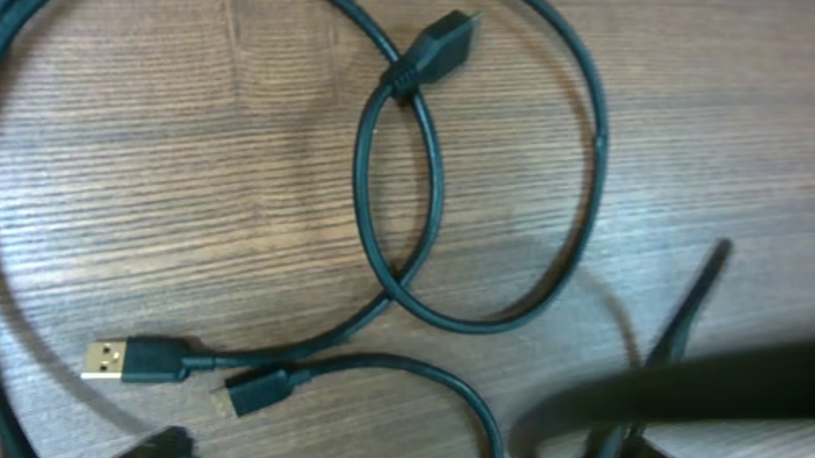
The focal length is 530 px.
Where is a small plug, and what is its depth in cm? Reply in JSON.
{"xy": [437, 51], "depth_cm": 19.5}
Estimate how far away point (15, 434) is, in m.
0.167
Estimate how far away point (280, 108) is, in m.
0.195
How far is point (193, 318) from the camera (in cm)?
18.7
